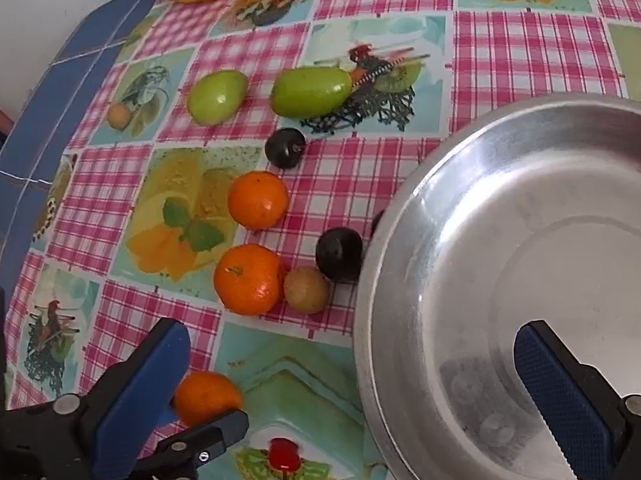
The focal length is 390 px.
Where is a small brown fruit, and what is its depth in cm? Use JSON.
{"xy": [308, 290], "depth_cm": 19.5}
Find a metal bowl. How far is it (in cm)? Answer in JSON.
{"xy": [591, 215], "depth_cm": 18.7}
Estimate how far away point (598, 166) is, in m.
0.194
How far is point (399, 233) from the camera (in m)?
0.185
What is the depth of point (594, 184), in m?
0.192
